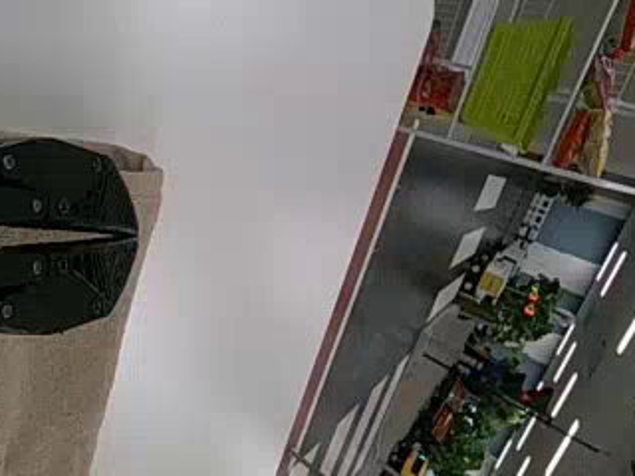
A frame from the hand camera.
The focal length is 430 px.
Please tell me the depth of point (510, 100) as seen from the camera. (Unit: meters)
1.28 meters

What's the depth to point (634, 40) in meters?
1.15 meters

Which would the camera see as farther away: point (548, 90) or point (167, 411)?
Point (548, 90)

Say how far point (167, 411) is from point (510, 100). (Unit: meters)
1.26 meters

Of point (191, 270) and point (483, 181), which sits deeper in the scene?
Point (483, 181)

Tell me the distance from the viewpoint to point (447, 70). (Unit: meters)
1.43 meters

